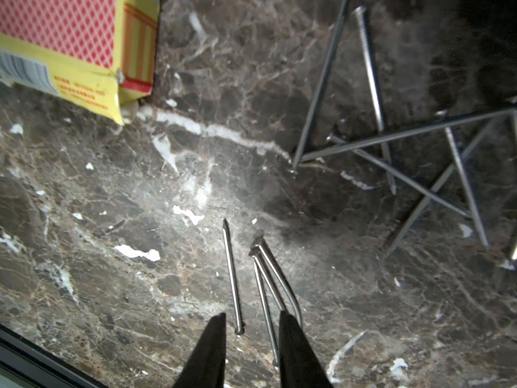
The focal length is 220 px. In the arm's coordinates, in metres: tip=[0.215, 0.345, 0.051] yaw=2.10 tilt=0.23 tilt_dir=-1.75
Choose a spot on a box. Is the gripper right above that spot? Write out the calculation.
Box: at (71, 47)
Spot straight below the gripper: (261, 271)
Error right in the image ≈ -0.075 m
Error up in the image ≈ 0.103 m
Image right, in the arm's axes = (cos(yaw), sin(yaw)) = (cos(2.10), sin(2.10)) = (-0.505, 0.863)
Image up, in the arm's axes = (-sin(yaw), cos(yaw)) = (-0.863, -0.505)
Move = error right · image right + error up · image up = -0.075 · (-0.505, 0.863) + 0.103 · (-0.863, -0.505) = (-0.051, -0.117) m
Target = tip + move = (0.215, 0.345) + (-0.051, -0.117) = (0.164, 0.228) m
Length of the move = √((-0.051)² + (-0.117)²) = 0.128 m
Lined up (within 0.02 m)? 0.128 ≥ 0.02, so no
